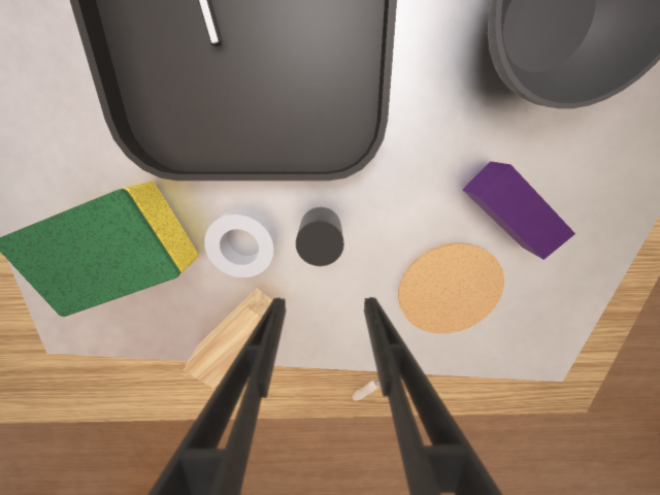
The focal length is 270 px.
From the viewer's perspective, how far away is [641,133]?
0.21 meters

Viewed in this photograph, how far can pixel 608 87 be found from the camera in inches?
6.43

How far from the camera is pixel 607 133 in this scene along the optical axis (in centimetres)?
20.5

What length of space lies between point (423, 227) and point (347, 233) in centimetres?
6.7

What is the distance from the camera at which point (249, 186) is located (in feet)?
0.71

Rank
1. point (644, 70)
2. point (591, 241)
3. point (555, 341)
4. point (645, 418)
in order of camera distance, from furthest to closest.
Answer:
point (645, 418)
point (555, 341)
point (591, 241)
point (644, 70)

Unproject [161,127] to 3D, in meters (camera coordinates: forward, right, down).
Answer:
(0.197, -0.125, -0.089)

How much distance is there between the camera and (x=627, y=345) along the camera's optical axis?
1.10 metres

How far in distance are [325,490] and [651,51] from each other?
198.3 centimetres

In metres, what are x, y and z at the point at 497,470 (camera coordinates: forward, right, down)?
(1.427, 0.898, 1.196)

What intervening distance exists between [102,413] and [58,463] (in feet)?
5.78

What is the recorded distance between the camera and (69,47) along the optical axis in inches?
7.09

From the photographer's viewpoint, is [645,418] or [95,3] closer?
[95,3]

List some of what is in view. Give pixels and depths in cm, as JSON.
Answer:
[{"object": "cylinder", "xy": [320, 237], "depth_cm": 19.2}, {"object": "bowl", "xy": [572, 47], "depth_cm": 18.0}, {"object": "block", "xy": [227, 340], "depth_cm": 23.9}, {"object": "sponge", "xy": [101, 249], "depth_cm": 19.5}, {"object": "coaster", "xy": [451, 288], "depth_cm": 25.3}, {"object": "tray", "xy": [243, 87], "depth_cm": 18.8}]

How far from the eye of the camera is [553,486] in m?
1.49

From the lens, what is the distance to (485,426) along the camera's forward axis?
50.60 inches

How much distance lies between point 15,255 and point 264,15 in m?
0.25

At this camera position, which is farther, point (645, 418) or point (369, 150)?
point (645, 418)
